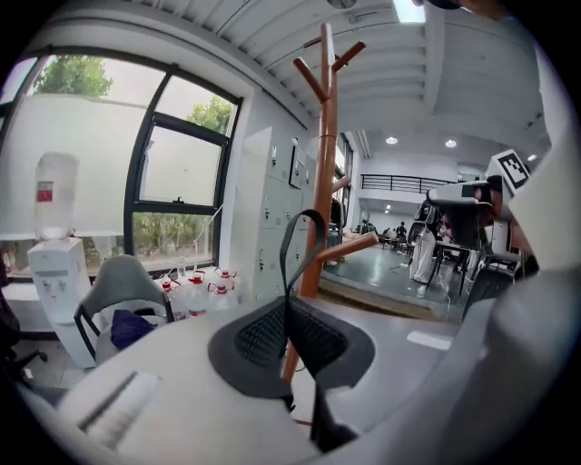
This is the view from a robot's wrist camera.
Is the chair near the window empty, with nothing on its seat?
No, there is a dark blue cloth item on it.

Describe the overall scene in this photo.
This is a wide fisheye view of a bright indoor workspace with large black-framed windows on the left. A light-coloured table fills the foreground, with a wooden stand with pegs rising behind it. A water dispenser, a grey chair and pale lockers are nearby, and an open area with equipment stretches away on the right.

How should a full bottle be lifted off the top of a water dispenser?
Upright quickly, with both hands

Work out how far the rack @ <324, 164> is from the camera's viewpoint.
0.20 m

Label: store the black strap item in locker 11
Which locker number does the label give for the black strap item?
Locker 11

